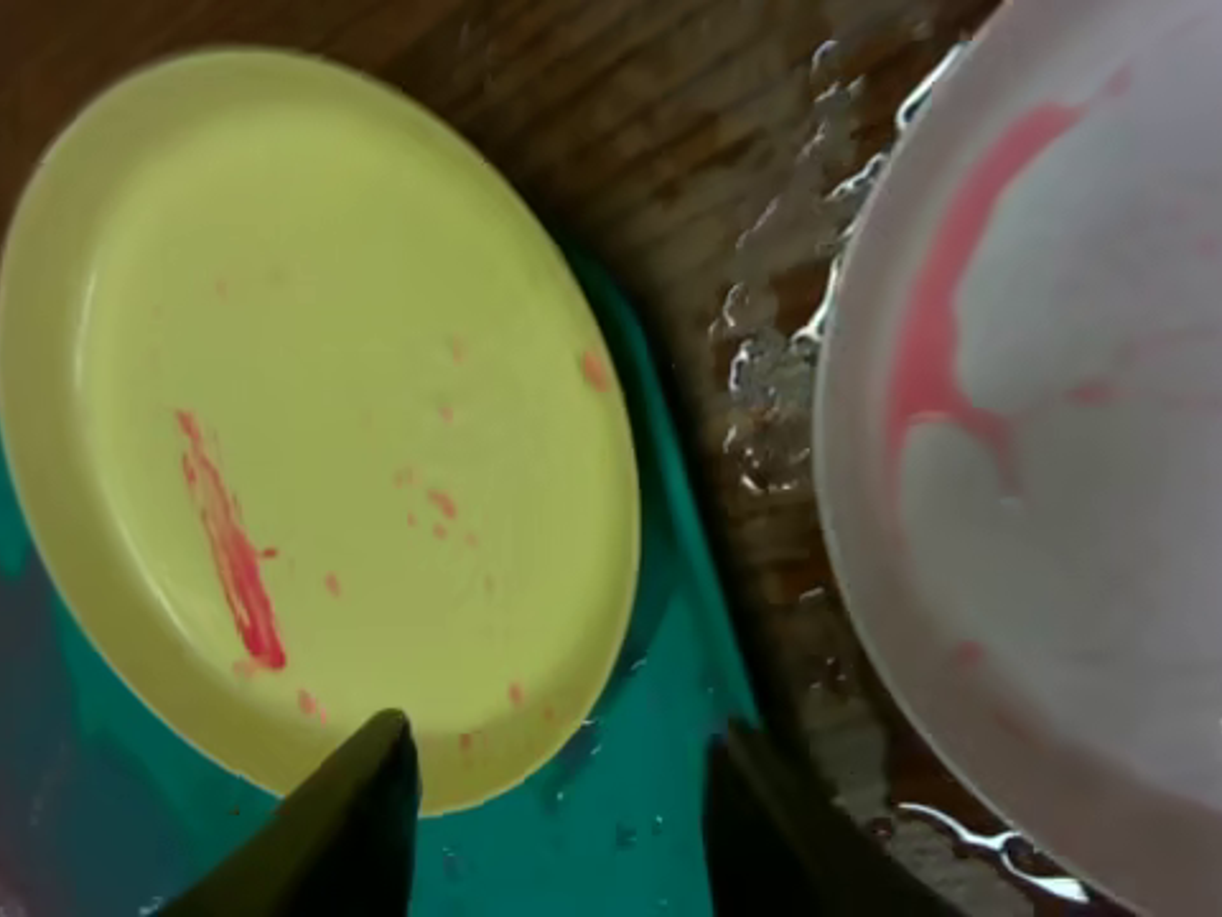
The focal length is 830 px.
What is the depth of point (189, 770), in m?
0.275
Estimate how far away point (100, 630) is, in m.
0.246
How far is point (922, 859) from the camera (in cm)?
18.0
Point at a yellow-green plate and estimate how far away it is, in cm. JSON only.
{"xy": [314, 419], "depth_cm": 21.6}
